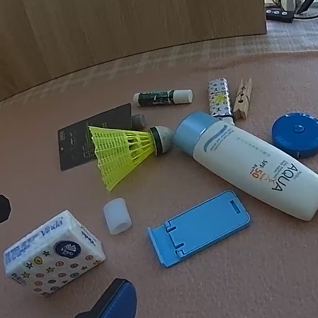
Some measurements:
Input: Could you check which is nearer to the camera, point [83, 141] or the blue phone stand at [198, 227]? Answer in a sentence.
Output: Between point [83, 141] and the blue phone stand at [198, 227], the one that comes first in depth is the blue phone stand at [198, 227].
Input: What is the distance between the camera and the blue tape measure at [299, 133]? Answer in a sentence.
Output: The z-distance from the camera to the blue tape measure at [299, 133] is 9.5 inches.
Input: Tell me the distance between the camera and the glue stick at [163, 97]. Tell me briefly.
Output: The glue stick at [163, 97] sits 13.3 inches from the camera.
Input: how far away is point [228, 289] from the camera in this shot
Tell me briefly.
Output: The distance from the camera to point [228, 289] is 7.5 inches.
Input: which is nearer, point [58, 275] or the dark card at [75, 150]
Answer in a sentence.
Output: Of point [58, 275] and the dark card at [75, 150], the shallower in depth is point [58, 275].
